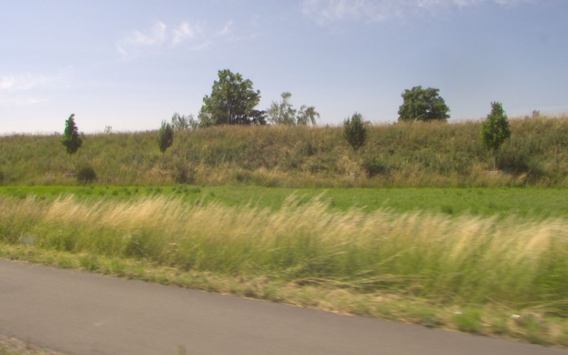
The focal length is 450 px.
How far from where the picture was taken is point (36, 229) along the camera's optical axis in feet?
37.2

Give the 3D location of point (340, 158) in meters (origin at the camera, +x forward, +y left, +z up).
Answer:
(42.87, -5.22, 1.70)

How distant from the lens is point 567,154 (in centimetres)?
3954

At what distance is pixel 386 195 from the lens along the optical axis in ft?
100.0

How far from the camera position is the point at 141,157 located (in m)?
45.8

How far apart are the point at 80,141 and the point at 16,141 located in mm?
12150

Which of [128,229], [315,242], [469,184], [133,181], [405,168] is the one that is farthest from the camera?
[133,181]

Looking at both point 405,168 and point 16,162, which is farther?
point 16,162

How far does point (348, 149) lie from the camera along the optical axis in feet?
145

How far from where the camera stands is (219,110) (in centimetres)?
6085

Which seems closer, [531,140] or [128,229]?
[128,229]

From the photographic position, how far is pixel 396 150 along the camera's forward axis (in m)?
43.0

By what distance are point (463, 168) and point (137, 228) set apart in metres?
35.2

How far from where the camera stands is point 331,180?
131 feet

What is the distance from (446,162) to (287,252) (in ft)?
116

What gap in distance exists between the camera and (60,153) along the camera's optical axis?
4860 centimetres

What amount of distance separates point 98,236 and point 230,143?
36.8m

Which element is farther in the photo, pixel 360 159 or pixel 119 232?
pixel 360 159

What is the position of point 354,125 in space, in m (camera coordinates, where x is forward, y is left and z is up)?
(40.07, -6.12, 4.34)

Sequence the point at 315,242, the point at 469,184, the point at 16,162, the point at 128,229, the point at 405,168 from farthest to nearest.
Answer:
the point at 16,162, the point at 405,168, the point at 469,184, the point at 128,229, the point at 315,242

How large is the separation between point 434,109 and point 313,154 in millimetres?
24130

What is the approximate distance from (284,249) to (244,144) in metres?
38.8

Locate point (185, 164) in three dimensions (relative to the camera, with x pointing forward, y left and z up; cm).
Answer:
(4391, 970, 120)
